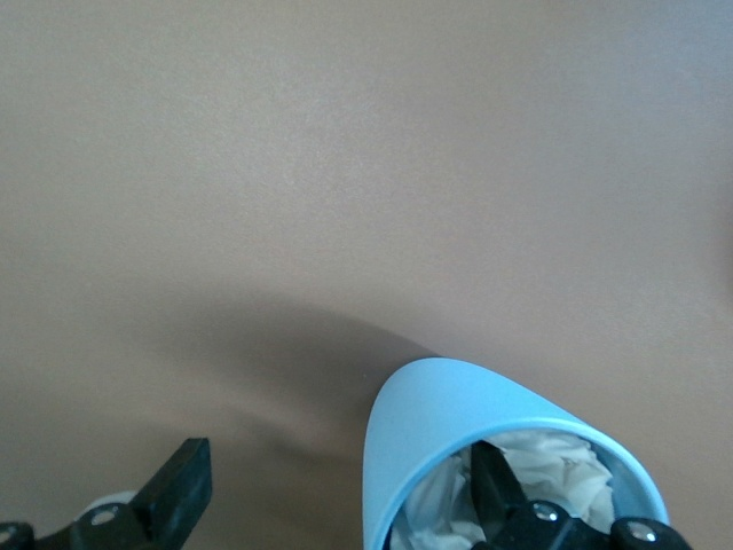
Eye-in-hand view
[INFO] distant one of pixel column 435, row 120, pixel column 182, row 519: Pixel column 435, row 120.
[INFO] pixel column 236, row 476 depth value: 0.208 m.
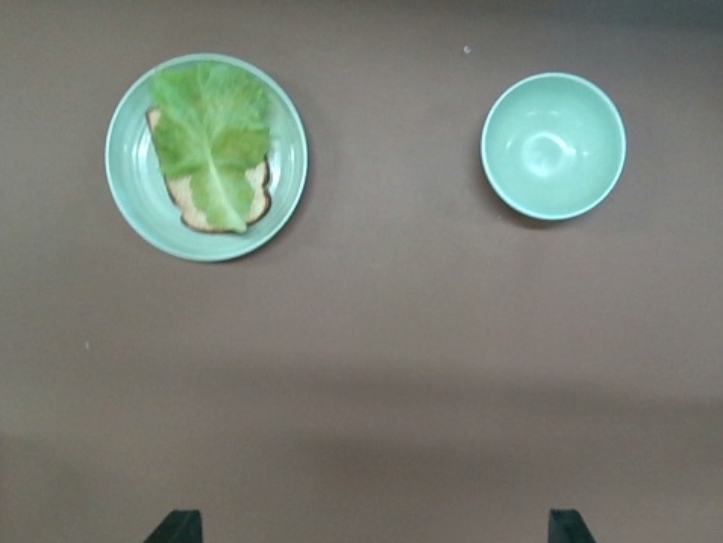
[INFO] pixel column 115, row 464 depth value: 0.634 m.
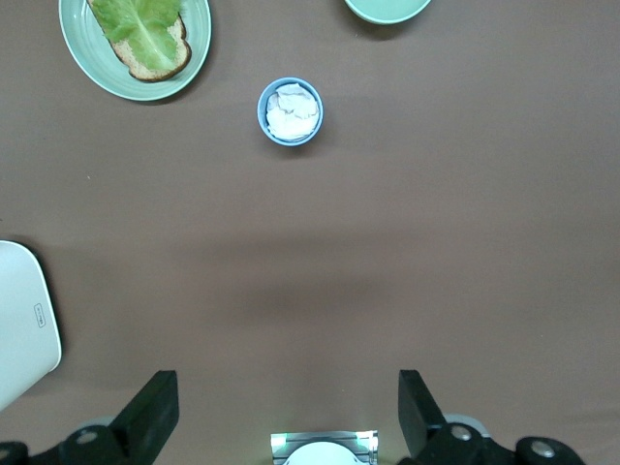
[INFO] pixel column 170, row 356 depth value: 0.640 m.
